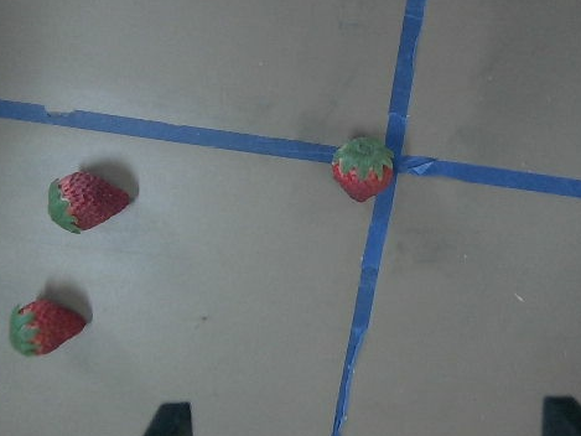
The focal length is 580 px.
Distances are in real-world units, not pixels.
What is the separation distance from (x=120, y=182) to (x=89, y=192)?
0.084 feet

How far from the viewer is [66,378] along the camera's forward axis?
365mm

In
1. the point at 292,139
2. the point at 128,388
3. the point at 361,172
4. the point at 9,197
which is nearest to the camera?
the point at 361,172

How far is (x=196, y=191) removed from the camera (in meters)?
0.32

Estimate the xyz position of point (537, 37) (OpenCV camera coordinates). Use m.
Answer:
(0.125, -0.092, 0.285)

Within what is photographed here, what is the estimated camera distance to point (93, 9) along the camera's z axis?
297 millimetres

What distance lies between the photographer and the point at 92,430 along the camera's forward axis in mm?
375

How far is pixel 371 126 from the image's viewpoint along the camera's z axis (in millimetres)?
305

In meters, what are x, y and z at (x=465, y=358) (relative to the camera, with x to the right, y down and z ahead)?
(0.105, 0.084, 0.342)

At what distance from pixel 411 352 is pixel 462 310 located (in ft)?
0.13

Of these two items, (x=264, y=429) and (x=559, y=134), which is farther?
(x=264, y=429)

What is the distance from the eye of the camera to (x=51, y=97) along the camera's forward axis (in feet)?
1.03

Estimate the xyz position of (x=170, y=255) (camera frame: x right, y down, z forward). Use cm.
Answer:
(-6.9, 2.2, 33.6)

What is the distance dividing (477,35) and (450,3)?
0.070 ft

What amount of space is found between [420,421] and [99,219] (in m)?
0.23

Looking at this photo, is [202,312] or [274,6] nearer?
[274,6]

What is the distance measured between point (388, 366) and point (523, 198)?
0.13 m

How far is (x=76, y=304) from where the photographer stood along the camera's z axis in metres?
0.35

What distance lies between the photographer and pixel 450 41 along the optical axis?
0.947 ft

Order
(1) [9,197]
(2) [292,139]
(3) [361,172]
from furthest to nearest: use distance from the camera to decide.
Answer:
(1) [9,197] > (2) [292,139] > (3) [361,172]

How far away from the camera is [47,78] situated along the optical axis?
310 mm

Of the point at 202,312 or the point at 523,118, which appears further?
the point at 202,312

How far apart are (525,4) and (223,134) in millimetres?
169
